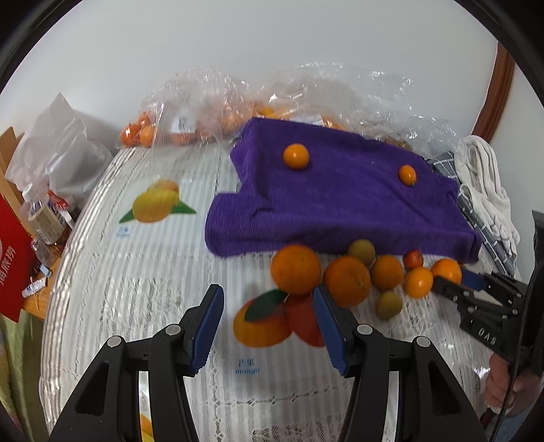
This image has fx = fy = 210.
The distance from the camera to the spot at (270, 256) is 0.183 metres.
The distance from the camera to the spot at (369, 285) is 0.149 metres.
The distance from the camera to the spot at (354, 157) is 0.307 metres.
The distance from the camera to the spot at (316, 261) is 0.155 metres.
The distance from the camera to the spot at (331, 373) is 0.127 metres.
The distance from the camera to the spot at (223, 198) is 0.157 metres.
